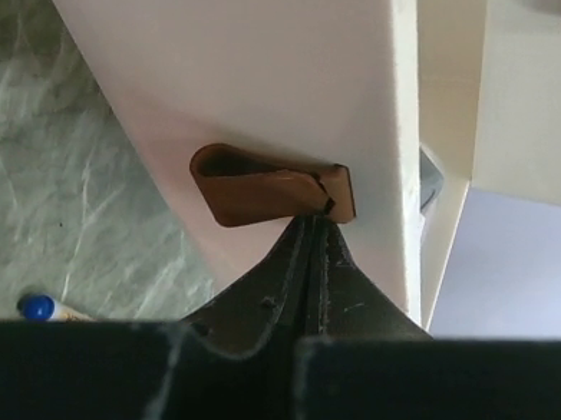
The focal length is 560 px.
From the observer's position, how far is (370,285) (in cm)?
9.6

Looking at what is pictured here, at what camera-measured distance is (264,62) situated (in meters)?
0.116

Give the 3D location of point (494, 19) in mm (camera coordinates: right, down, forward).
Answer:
(74, -66, 183)

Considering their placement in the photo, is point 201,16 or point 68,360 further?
point 201,16

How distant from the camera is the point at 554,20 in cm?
17.5

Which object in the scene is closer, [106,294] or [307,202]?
[307,202]

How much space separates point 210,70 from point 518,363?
107 mm

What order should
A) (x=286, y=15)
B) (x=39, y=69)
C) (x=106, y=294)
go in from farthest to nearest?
(x=106, y=294) > (x=39, y=69) > (x=286, y=15)

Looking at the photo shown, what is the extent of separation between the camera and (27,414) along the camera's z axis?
0.033 m

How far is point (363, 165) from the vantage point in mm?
126

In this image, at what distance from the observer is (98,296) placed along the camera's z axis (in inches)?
10.90

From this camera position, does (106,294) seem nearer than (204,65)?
No

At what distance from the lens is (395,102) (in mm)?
107

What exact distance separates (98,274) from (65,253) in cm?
2.6

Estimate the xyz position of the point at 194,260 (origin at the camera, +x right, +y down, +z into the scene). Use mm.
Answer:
(-51, 30, 350)

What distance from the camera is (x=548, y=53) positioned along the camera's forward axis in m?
0.186

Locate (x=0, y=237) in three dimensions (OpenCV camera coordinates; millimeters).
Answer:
(-102, 9, 218)

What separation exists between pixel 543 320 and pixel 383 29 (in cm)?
94.8

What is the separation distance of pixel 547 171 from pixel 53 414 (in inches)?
9.61

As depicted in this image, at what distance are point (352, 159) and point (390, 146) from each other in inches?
0.46

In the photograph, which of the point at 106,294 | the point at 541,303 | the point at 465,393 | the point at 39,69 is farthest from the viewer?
the point at 541,303

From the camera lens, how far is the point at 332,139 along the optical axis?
0.408ft

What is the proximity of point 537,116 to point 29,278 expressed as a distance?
21.2cm
